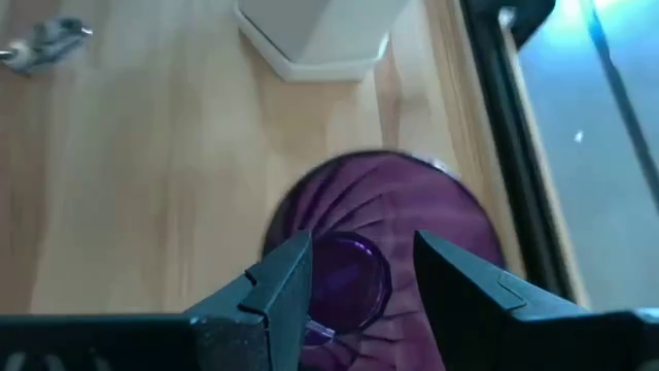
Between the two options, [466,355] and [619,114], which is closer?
[466,355]

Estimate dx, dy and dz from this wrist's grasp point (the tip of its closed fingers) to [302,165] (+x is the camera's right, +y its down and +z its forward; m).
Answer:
(-0.034, -0.034, 0.134)

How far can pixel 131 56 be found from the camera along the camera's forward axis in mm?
250

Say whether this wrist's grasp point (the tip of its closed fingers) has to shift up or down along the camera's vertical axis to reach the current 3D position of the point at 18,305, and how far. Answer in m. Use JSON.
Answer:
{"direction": "down", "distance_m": 0.049}

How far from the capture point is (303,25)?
211 millimetres

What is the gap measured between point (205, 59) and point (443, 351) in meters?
0.26

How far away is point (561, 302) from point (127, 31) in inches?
12.38

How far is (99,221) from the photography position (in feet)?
0.69

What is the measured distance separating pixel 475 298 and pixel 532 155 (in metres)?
0.23

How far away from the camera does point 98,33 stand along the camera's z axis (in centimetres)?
25.2

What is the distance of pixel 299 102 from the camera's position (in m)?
0.26

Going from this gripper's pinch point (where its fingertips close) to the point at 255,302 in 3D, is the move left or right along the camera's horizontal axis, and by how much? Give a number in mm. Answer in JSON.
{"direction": "left", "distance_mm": 25}

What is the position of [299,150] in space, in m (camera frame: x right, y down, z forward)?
(-0.026, -0.026, 0.246)

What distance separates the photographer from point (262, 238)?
0.22m

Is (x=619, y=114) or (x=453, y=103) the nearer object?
(x=453, y=103)

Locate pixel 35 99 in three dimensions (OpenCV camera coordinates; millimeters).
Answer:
(-206, -60, 229)

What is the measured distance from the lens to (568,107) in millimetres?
1200

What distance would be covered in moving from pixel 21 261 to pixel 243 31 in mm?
214

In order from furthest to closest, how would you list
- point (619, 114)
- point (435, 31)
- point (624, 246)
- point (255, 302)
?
1. point (619, 114)
2. point (624, 246)
3. point (435, 31)
4. point (255, 302)

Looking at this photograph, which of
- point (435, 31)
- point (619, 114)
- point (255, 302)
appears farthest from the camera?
point (619, 114)

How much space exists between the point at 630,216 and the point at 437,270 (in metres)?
1.40

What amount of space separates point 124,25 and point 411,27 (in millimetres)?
238

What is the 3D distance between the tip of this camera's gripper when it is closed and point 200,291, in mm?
143

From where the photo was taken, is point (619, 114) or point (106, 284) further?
point (619, 114)

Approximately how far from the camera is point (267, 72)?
26.4cm

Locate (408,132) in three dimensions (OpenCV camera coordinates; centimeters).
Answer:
(5.8, -4.3, 26.5)

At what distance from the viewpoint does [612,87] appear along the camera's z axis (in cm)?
127.9
